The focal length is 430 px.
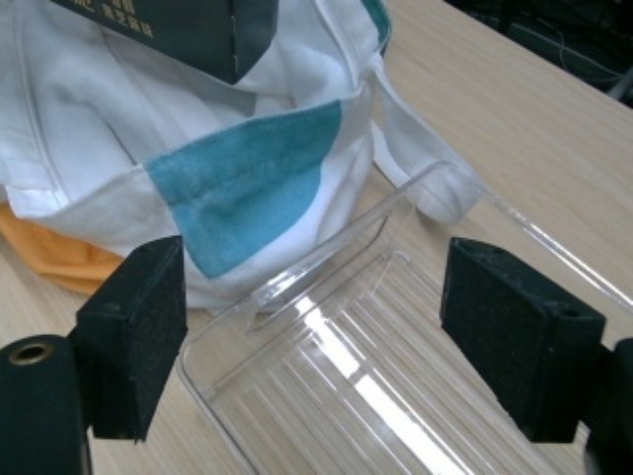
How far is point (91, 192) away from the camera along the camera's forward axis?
0.589 feet

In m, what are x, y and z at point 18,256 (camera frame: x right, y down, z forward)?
(-0.170, 0.011, 0.229)

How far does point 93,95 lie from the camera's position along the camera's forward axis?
29.9 centimetres

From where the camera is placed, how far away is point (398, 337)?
24.2 cm

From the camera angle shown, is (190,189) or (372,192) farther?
(372,192)

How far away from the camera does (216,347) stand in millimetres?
221

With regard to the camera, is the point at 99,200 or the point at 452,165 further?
the point at 452,165

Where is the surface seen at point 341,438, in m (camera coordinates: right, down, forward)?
(0.011, 0.097, 0.208)

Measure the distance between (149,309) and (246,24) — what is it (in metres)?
0.170

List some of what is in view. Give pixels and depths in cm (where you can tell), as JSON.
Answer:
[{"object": "tray", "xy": [353, 386], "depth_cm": 22.3}, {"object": "box", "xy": [184, 30], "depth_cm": 20.7}, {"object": "bag", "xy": [184, 139]}]

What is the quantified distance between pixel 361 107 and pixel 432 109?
0.574 ft

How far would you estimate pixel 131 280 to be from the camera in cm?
7.5

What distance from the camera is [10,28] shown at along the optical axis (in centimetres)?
28.7

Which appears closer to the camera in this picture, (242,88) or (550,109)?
(242,88)

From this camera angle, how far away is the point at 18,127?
0.254 meters

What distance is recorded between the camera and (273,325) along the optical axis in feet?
0.765

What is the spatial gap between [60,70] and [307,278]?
25.1 cm

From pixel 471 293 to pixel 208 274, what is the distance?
0.125 meters
